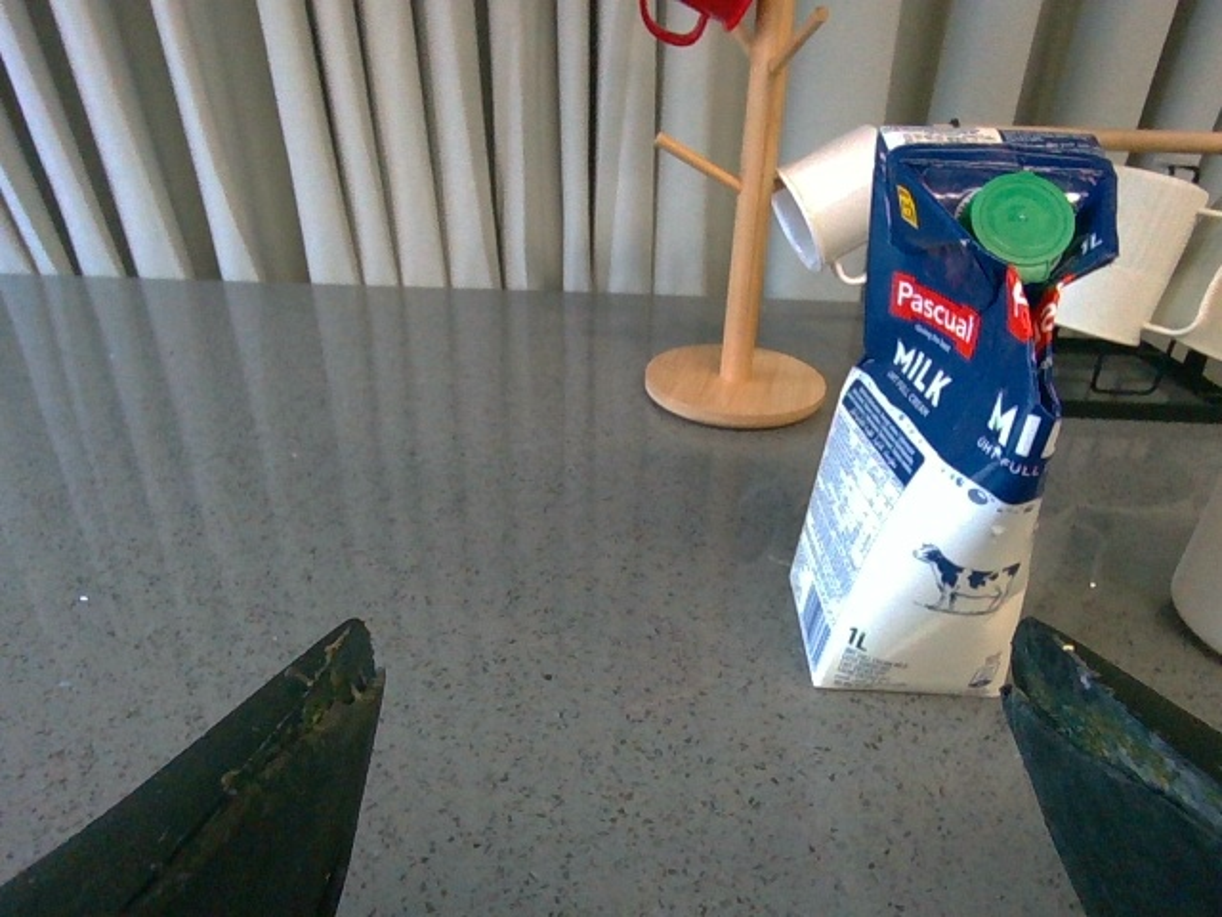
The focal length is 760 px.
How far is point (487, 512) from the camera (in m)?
0.399
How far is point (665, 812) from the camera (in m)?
0.245
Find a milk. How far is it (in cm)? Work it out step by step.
Pixel: (951, 411)
Endpoints: (898, 689), (1010, 131)
Size in pixels = √((1010 − 898)² + (689 − 131)²) = 569 px
True size ≈ 19.6 cm
Distance = focal length × true size ÷ size in pixels = 760 × 19.6 ÷ 569 = 26.2 cm
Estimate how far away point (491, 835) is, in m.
0.236
